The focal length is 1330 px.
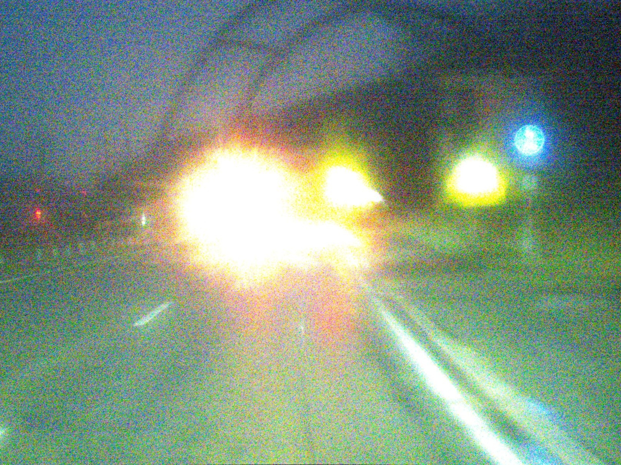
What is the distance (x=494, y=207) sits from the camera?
36146 millimetres

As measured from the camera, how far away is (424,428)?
996 cm

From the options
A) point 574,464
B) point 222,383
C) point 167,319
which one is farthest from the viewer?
point 167,319

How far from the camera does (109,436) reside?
31.4ft

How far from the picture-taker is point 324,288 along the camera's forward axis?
85.5ft

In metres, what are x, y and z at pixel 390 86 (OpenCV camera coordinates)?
(2.17, -3.92, 36.06)

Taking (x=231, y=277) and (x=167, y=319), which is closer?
(x=167, y=319)

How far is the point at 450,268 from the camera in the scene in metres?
36.2

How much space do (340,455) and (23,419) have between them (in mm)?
2810

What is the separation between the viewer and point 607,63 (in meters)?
27.7

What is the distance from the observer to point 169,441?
9.16 m

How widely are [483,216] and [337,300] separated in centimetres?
1107

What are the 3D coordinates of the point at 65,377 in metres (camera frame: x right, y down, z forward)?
(-2.38, 1.40, 12.88)

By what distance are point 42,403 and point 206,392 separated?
1400 mm

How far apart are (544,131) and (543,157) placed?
0.56 metres

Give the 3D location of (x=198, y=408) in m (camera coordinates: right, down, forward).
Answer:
(-0.89, 1.40, 10.60)

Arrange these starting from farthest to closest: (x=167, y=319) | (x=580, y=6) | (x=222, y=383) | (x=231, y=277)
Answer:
(x=580, y=6) > (x=231, y=277) > (x=167, y=319) > (x=222, y=383)

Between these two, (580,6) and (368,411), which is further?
(580,6)

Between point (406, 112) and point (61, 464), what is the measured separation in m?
28.6

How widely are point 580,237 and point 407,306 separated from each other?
8.98 meters

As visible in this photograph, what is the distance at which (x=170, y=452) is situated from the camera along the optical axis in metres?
8.87

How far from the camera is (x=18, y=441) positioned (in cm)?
887

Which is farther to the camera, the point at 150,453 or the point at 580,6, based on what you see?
the point at 580,6
